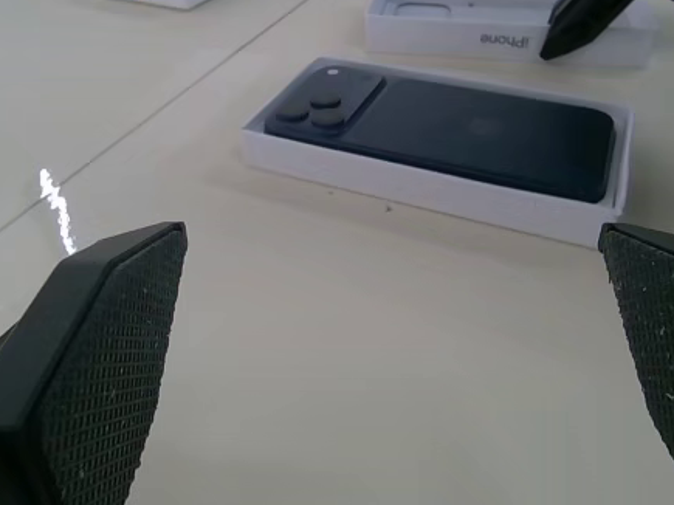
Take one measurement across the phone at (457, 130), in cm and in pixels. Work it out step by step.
Real size ≈ 15.6 cm
Opposite edges: (287, 98), (610, 159)
Size in pixels = √((610 - 287)² + (159 - 98)²) = 329 px
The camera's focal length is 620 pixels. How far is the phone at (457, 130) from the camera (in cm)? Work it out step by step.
Distance = focal length · real size / size in pixels = 620 · 15.6 / 329 = 29.4 cm
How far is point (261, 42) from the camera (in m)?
0.427
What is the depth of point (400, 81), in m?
0.329
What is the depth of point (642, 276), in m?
0.090
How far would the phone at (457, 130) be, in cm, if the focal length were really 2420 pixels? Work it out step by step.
Distance = focal length · real size / size in pixels = 2420 · 15.6 / 329 = 114.7 cm
